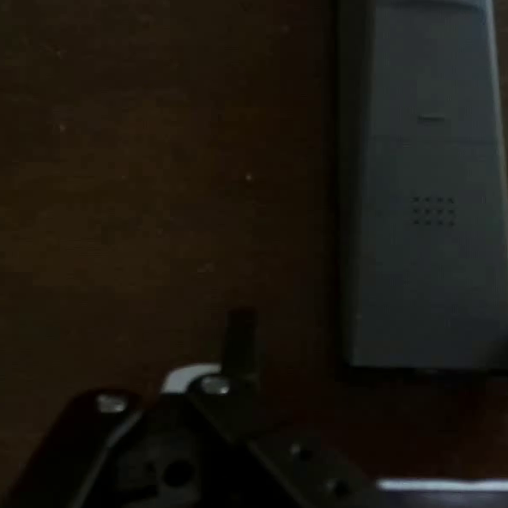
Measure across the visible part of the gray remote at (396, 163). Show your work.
Physical size ≈ 4.4 cm
Endpoints: (338, 165), (504, 161)
Size in the image = √((504 - 338)² + (165 - 161)²) = 166 px
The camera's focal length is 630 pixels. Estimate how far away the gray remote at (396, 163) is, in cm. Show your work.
Depth = focal length · physical size / size in the image = 630 · 4.4 / 166 = 16.7 cm
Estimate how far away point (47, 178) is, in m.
0.18
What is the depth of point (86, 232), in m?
0.17
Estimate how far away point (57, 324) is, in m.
0.17
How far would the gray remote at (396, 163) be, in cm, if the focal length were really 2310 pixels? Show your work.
Depth = focal length · physical size / size in the image = 2310 · 4.4 / 166 = 61.2 cm
